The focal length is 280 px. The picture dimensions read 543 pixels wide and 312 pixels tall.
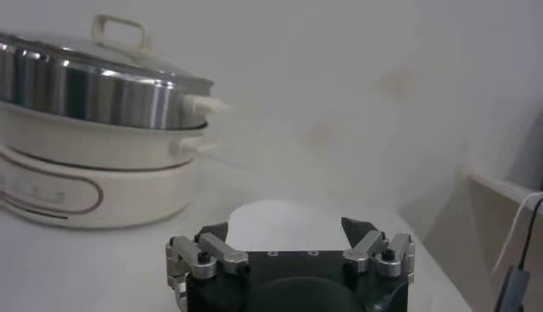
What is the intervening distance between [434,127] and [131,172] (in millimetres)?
703

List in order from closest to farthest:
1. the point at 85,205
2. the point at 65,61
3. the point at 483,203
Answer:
the point at 65,61, the point at 85,205, the point at 483,203

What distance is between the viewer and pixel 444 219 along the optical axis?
76.2 cm

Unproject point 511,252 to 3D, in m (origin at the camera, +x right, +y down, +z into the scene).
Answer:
(0.478, 0.183, 0.556)

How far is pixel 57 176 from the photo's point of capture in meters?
0.33

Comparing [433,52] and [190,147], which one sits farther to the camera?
[433,52]

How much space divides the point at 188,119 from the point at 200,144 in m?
0.04

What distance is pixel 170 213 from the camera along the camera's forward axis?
436 mm

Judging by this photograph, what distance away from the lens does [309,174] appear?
77.8 cm

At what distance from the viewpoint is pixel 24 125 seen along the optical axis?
0.32 m

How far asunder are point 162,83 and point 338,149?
51.8 cm

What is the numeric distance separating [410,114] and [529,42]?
30.2cm

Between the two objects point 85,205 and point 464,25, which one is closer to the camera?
point 85,205

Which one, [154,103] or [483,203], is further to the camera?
[483,203]

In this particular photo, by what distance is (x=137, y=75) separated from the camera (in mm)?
328

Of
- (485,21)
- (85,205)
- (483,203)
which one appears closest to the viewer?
(85,205)

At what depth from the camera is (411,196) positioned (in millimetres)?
759

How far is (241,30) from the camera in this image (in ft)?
2.40

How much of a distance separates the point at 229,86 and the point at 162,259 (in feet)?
1.73

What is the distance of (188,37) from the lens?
75.8cm

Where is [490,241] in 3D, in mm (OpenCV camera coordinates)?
(590, 218, 752)

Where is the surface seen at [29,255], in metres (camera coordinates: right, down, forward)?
(-0.271, 0.105, 0.307)

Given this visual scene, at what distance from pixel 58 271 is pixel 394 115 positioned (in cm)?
72.7
